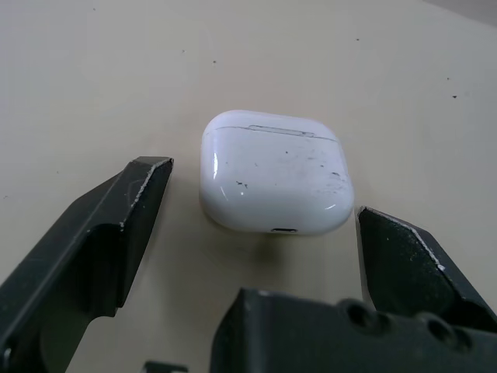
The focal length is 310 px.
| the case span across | 46 millimetres |
